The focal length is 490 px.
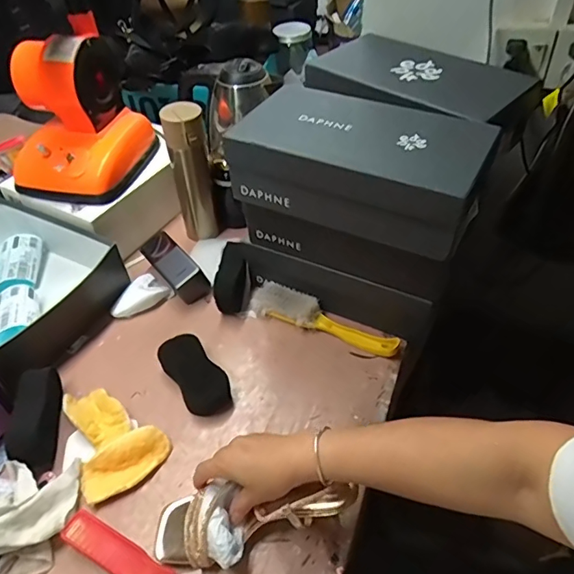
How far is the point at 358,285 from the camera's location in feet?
2.27

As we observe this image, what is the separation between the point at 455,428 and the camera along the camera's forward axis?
399 millimetres

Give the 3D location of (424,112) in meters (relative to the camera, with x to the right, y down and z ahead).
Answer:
(0.171, -0.216, 0.608)

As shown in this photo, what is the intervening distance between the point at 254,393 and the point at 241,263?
0.21 m

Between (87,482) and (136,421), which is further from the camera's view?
(136,421)

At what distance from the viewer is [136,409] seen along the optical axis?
2.172 feet

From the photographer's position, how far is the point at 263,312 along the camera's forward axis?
2.475 feet

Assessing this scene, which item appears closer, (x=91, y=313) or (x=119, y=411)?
(x=119, y=411)

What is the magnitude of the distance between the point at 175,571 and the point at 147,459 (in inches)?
5.32

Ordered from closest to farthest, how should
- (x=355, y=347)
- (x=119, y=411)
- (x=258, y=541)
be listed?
1. (x=258, y=541)
2. (x=119, y=411)
3. (x=355, y=347)

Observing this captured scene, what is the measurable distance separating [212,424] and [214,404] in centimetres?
2.7

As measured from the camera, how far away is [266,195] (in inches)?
24.69

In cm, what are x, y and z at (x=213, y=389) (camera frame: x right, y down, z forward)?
(-10.0, 13.9, 66.1)

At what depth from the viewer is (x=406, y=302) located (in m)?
0.67

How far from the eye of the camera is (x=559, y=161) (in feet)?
2.68

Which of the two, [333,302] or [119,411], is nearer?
[119,411]

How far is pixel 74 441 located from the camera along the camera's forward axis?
0.62 metres

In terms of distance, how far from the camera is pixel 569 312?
0.85m

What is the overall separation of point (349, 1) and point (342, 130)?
0.87 m

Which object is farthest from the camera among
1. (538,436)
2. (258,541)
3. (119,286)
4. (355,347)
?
(119,286)

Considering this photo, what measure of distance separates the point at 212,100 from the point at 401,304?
1.772 feet

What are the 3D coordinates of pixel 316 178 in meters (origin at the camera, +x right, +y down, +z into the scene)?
(0.034, -0.124, 0.560)

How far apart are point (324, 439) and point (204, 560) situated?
0.19 metres
